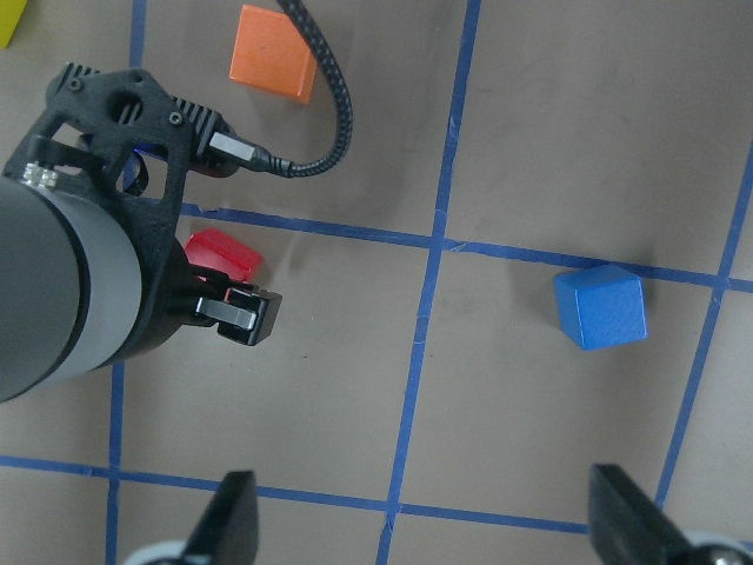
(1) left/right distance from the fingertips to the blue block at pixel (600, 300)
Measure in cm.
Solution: Right: 14.9 centimetres.
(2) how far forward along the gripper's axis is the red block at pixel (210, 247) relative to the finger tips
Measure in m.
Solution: 0.237 metres.
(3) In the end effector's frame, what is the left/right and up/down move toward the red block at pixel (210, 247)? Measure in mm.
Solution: Left: 133 millimetres, up: 57 millimetres.
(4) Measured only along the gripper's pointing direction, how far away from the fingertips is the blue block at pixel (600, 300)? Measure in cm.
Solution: 24.2 centimetres.
